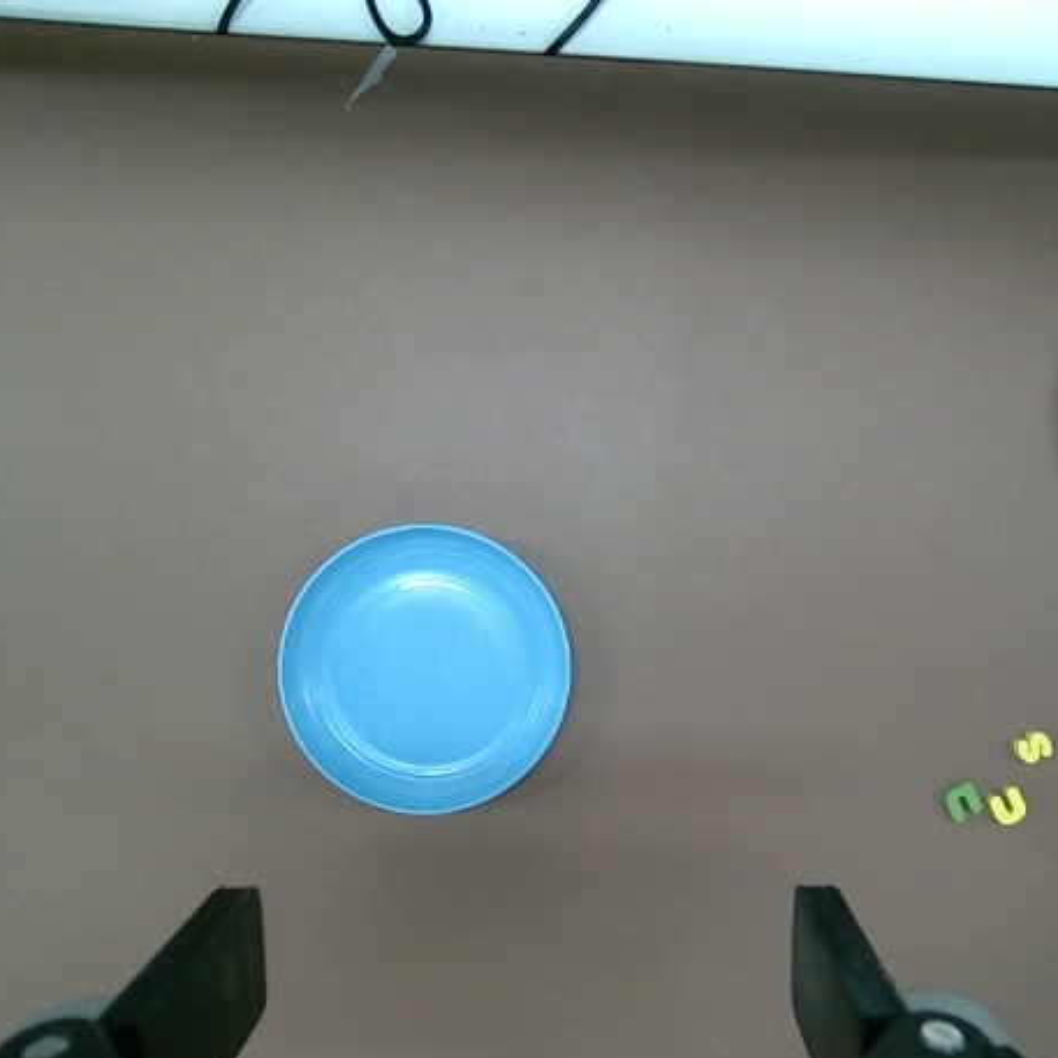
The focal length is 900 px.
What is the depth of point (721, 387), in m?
0.642
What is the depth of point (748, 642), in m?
0.644
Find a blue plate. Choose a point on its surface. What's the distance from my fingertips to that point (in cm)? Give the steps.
Where the fingertips would meet: at (531, 905), depth ≈ 16.4 cm
Blue plate: at (424, 667), depth ≈ 62.7 cm
Ahead = object depth − fingertip depth = 62.7 − 16.4 = 46.3 cm
Right of the fingertips ≈ -10.4 cm
Down from the fingertips ≈ 0.9 cm
Total distance = √(ahead² + right² + down²) = √(46.3² + (-10.4)² + 0.9²) = 47.5 cm
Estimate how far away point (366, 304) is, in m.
0.629
